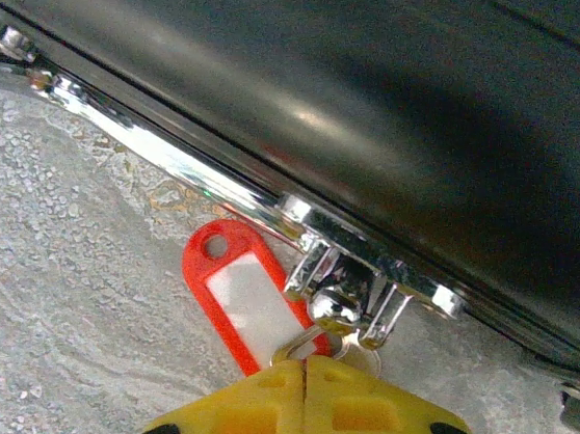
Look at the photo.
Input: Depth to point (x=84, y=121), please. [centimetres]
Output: 11 cm
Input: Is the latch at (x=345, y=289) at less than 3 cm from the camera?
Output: no
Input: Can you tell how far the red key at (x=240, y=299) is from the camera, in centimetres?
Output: 10 cm
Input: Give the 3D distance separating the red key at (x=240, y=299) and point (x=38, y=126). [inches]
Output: 3 in
